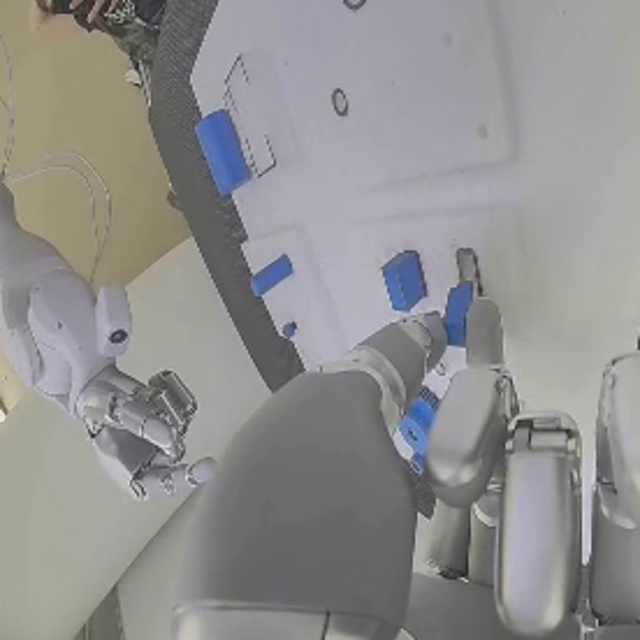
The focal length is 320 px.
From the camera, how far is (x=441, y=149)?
121mm

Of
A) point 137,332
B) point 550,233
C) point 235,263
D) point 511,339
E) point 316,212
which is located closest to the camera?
point 550,233

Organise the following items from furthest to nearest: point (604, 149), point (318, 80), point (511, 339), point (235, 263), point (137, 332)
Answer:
point (137, 332), point (235, 263), point (318, 80), point (511, 339), point (604, 149)

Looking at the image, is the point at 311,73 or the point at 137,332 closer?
the point at 311,73

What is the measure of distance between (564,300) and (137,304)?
5.184ft

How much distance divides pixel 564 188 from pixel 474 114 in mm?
40

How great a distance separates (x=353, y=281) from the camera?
9.01 inches

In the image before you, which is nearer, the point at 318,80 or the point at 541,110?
the point at 541,110

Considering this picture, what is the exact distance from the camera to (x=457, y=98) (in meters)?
0.105

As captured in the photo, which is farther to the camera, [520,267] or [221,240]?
[221,240]

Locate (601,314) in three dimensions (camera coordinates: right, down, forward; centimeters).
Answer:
(10.6, -0.7, 8.9)

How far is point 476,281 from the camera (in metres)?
0.133

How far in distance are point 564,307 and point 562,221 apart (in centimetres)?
3.1

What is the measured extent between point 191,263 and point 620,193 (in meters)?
1.596

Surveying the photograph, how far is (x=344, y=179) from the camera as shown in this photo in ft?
0.609

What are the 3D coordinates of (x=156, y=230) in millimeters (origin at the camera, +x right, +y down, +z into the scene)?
(-1569, -709, 2906)

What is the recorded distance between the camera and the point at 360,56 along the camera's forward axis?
13.5 centimetres

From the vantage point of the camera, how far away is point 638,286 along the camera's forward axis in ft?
0.240

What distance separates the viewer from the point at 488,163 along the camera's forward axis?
0.347ft

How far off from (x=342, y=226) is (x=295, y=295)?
0.115 metres

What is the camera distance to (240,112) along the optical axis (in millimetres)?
233

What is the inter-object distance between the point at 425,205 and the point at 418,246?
0.065ft

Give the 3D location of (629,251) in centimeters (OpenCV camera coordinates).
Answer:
(10.2, -2.6, 7.3)
